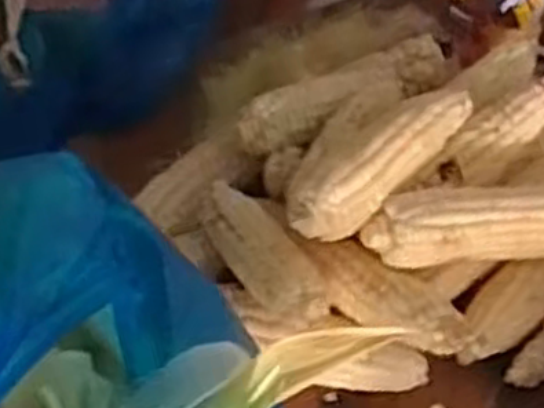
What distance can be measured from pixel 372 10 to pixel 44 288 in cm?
58.8

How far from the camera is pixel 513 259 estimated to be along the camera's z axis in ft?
2.337

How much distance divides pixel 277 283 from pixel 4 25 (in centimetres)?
42.1

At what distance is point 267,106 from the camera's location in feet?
2.505

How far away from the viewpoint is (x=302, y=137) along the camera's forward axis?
2.488ft

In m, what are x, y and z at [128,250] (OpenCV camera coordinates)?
(-0.068, 0.022, 0.491)

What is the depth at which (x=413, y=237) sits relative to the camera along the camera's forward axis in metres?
0.660

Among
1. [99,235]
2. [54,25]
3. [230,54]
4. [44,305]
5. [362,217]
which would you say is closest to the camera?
[44,305]

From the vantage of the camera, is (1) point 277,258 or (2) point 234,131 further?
(2) point 234,131

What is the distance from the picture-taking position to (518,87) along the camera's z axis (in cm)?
78.7

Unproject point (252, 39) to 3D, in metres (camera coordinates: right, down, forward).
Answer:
(-0.017, -0.150, 0.923)

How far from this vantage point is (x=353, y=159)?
2.186 feet

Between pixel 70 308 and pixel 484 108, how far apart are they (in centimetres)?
41.9

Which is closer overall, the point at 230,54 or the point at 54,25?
the point at 230,54

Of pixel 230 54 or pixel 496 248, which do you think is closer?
pixel 496 248

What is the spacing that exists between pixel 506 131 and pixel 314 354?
33.1 cm

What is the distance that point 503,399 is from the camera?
68.7 centimetres

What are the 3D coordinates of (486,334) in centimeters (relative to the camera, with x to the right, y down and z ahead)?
(15.0, 9.1, 69.9)

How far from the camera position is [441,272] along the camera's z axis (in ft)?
2.291

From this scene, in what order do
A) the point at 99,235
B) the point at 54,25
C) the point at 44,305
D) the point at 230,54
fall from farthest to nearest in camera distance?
the point at 54,25
the point at 230,54
the point at 99,235
the point at 44,305

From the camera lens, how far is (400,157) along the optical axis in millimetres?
676

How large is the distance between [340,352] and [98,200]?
5.38 inches
